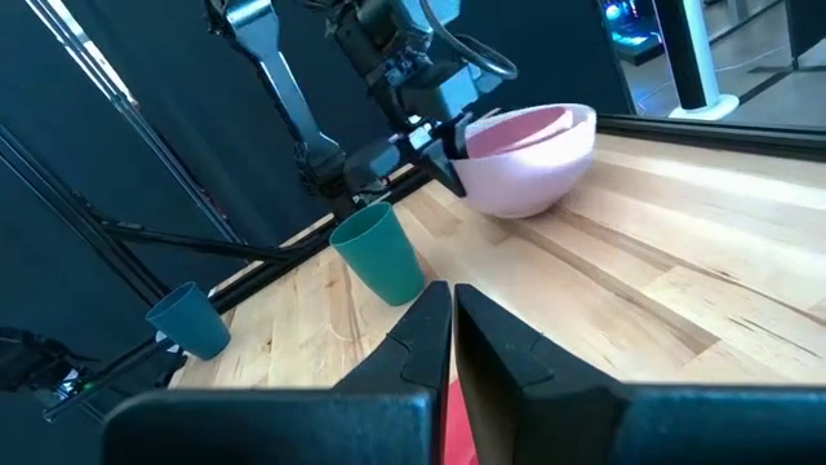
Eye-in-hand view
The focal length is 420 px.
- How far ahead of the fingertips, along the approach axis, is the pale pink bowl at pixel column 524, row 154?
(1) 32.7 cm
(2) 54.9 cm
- (1) 32.7 cm
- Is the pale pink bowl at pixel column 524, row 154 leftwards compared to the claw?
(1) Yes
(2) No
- (2) No
